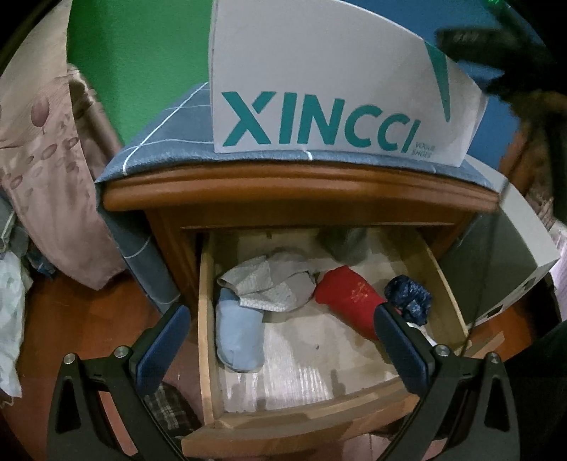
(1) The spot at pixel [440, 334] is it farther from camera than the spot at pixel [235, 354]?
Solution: Yes.
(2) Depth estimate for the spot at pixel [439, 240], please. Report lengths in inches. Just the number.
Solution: 12.0
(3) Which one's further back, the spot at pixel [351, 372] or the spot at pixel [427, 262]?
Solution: spot at pixel [427, 262]
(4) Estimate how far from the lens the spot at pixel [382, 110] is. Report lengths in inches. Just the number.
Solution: 5.2
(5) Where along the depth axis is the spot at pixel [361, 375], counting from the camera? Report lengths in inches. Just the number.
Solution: 9.7
